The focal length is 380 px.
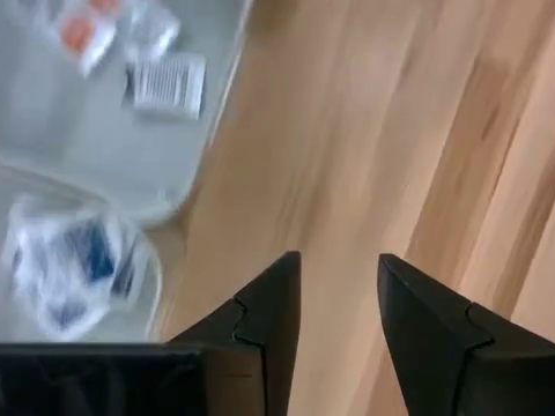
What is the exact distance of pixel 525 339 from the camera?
0.06 m

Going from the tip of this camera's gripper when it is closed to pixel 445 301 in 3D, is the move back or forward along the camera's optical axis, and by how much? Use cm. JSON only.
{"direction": "back", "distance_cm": 3.6}

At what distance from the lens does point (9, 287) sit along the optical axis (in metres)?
0.23

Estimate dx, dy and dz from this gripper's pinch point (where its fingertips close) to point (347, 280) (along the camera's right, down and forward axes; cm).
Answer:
(2.6, 2.7, 13.2)

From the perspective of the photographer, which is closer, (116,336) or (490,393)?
(490,393)

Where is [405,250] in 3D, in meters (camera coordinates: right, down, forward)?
(0.084, 0.028, 0.240)

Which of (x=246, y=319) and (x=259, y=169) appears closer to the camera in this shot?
(x=246, y=319)

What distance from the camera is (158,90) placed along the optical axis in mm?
227

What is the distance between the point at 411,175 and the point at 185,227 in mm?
147

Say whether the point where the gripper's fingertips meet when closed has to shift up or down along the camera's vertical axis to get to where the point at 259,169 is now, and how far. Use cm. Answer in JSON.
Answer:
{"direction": "up", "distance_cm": 4.4}

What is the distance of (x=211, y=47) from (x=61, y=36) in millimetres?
82

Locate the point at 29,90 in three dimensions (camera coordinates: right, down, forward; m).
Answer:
(-0.141, -0.067, 0.225)

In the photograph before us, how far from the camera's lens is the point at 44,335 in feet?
0.77

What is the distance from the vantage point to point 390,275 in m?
0.09

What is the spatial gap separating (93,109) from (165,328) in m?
0.14

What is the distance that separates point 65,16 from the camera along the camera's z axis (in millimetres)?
219

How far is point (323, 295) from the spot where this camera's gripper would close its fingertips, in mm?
138

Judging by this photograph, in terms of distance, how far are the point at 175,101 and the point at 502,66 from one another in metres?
0.21

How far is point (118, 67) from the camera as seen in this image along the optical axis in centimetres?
22.4

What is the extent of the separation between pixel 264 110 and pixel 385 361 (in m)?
0.18

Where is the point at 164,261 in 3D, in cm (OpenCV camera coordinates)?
(-6.8, 3.3, 23.3)

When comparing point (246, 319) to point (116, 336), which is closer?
point (246, 319)

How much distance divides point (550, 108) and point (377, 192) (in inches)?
5.17

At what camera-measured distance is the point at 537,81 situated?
0.763 ft

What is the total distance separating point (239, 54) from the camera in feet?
0.74
